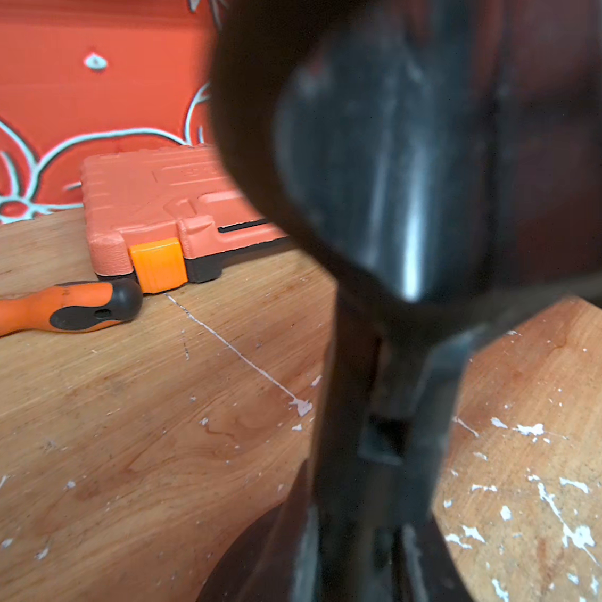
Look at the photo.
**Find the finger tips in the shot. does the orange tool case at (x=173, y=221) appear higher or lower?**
Higher.

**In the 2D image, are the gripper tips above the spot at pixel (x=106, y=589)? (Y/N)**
Y.

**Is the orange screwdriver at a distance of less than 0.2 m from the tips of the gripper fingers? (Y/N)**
N.

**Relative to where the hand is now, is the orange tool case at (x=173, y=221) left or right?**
Left.

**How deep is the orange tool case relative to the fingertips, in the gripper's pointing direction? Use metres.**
0.208 m.

